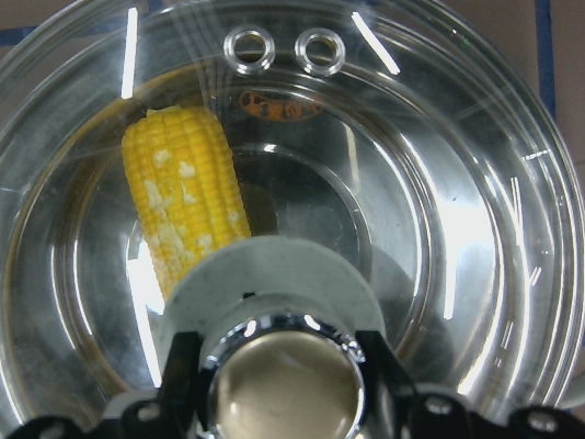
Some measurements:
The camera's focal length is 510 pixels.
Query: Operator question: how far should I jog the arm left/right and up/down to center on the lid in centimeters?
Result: right: 6.2, then up: 6.6
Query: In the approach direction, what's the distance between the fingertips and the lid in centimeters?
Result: 10.0
